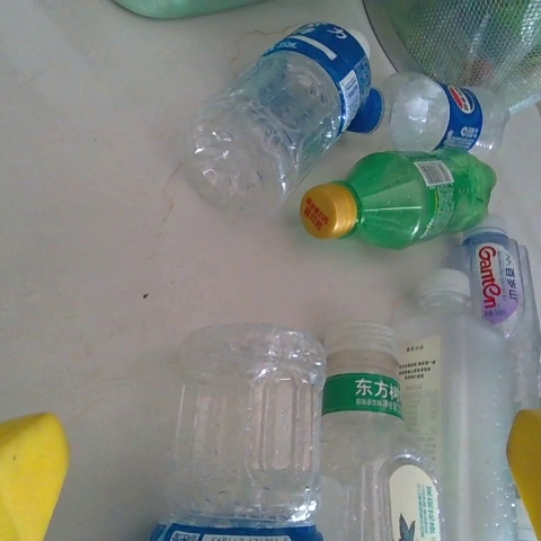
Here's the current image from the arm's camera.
Input: Taking the top-left corner as the origin, which would have the maximum y pixel coordinate, the green-labelled bottle at (363, 417) or the green yellow-capped bottle at (402, 201)?
(1) the green-labelled bottle
(2) the green yellow-capped bottle
Output: (1)
Input: If a person has spotted the green-labelled bottle at (363, 417), is looking leftward in the picture the right advice for finding the blue-labelled bottle at (278, 107)?
(1) no
(2) yes
Output: (2)
Input: With y measured upward from the image's bottom edge, is the y of the green-labelled bottle at (363, 417) greater than the y of the green yellow-capped bottle at (402, 201)?
(1) yes
(2) no
Output: (2)
Input: If the image's left-right axis were kept as is, which side of the blue-labelled bottle at (278, 107) would the green yellow-capped bottle at (402, 201) be on: left or right?
(1) left
(2) right
Output: (2)
